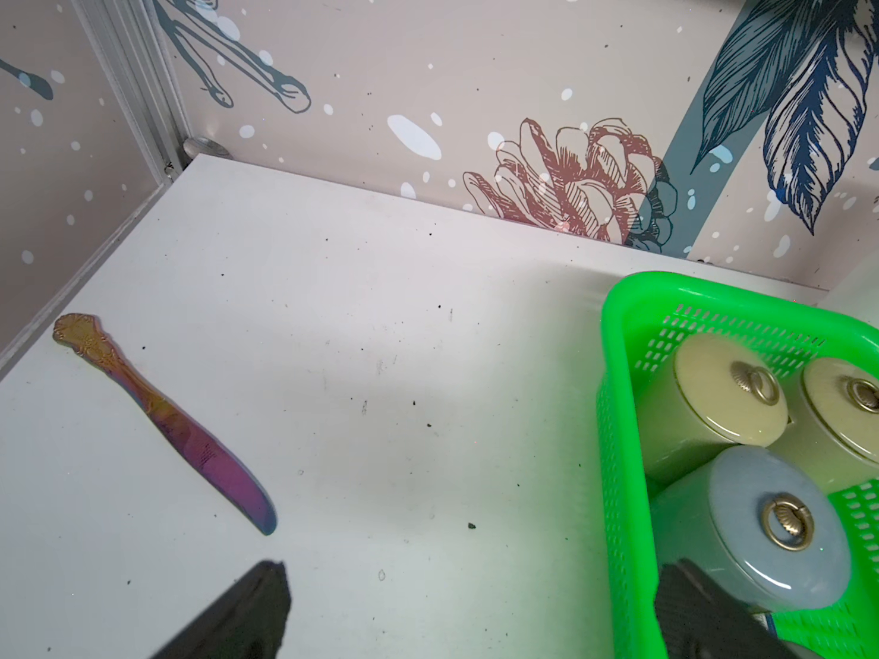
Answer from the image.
Report fingertip-to-iridescent knife range. In centimeters, please. A rough figure will do. Number only. -> 27
